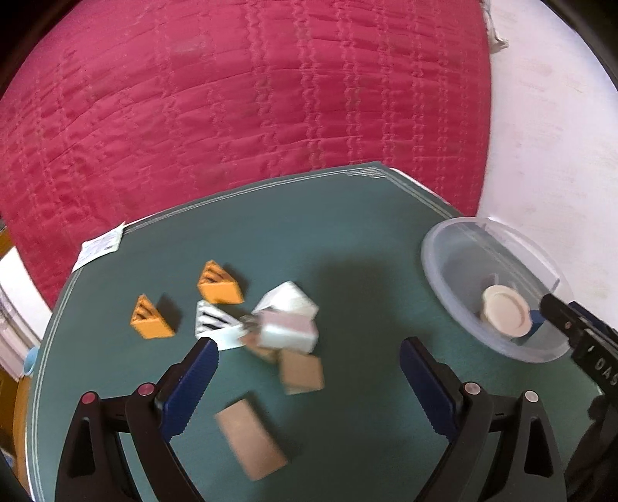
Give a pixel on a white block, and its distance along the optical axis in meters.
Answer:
(288, 330), 0.180 meters

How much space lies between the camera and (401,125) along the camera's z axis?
1.663 feet

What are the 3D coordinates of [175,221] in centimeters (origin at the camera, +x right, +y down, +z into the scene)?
(-25.9, -9.5, 40.0)

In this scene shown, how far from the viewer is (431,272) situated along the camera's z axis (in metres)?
0.210

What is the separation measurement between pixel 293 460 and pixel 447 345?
0.163 metres

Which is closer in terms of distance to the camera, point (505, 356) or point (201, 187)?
point (505, 356)

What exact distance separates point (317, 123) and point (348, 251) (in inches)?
13.91

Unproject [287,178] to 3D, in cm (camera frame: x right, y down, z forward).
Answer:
(-5.0, -20.2, 49.3)

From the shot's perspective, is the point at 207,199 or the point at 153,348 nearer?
the point at 153,348

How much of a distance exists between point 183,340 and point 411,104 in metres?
0.693

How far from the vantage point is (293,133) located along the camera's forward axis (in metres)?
0.466

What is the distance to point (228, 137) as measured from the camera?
1.409 ft

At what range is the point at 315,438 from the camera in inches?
5.61

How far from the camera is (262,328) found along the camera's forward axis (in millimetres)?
174

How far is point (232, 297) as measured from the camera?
237 mm

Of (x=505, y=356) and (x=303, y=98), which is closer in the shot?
(x=505, y=356)

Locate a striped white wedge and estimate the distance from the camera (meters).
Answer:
(210, 322), 0.191 meters

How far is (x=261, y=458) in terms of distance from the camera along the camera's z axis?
0.122 metres

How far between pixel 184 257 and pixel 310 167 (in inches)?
14.06
